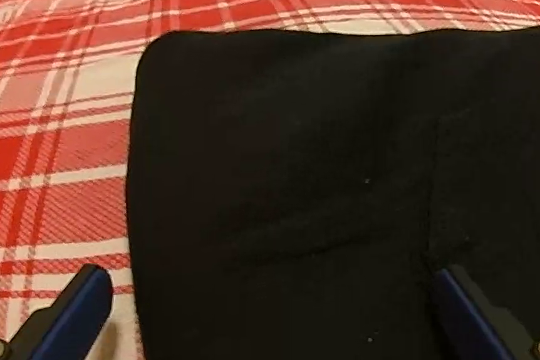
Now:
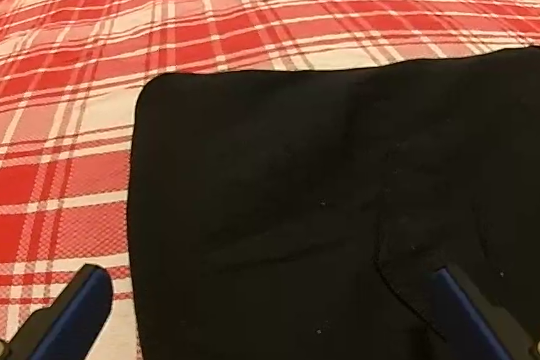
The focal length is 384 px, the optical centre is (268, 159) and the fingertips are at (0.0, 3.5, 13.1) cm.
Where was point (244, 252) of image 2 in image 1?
[266, 236]
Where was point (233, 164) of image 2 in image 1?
[252, 133]
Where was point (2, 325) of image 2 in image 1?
out of view
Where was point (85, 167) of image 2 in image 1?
[76, 138]
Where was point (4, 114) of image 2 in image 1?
out of view
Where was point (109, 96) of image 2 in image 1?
[105, 62]
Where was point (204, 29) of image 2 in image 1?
out of view
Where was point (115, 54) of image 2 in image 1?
[112, 21]
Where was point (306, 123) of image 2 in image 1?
[334, 88]
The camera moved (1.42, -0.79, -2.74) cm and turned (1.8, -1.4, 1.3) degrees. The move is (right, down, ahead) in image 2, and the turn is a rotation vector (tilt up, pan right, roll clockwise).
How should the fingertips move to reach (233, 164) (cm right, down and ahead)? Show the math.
Match in image 1: (252, 133)
Lens distortion: small
Corrected for the turn = (252, 133) rotated by (-1.8, 1.4, -1.3) degrees = (261, 145)
Parallax in x = 261 - 233 = 28 px
Pixels from centre = 261 - 268 = -7 px
Depth = (focal length * move right - pixels from centre * move ahead) / parallax = (384 * 1.42 - (-7) * (-2.74)) / 28 = (545.28 - 19.18) / 28 = 526.1 / 28 = 18.8 cm
Right of the camera = (x - centre x) * depth / focal length = (233 - 268) * 18.8 / 384 = -1.7 cm
Down from the camera = (y - centre y) * depth / focal length = (164 - 159) * 18.8 / 384 = 0.2 cm
Offset = (right, down, depth) - fingertips = (-1.7, 0.2, 18.8) - (0.0, 3.5, 13.1) = (-1.7, -3.3, 5.7) cm
If I closed now, would that point be between the fingertips? no
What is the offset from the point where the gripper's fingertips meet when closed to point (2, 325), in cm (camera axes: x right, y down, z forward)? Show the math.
Match in image 1: out of view, so can't triangulate
Depth by eye: about 14.0 cm
Right of the camera: about -12.9 cm
Down from the camera: about 8.0 cm
Offset = (right, down, depth) - fingertips = (-12.9, 8.0, 14.0) - (0.0, 3.5, 13.1) = (-12.9, 4.5, 0.9) cm
If I closed now, would that point be between the fingertips? no
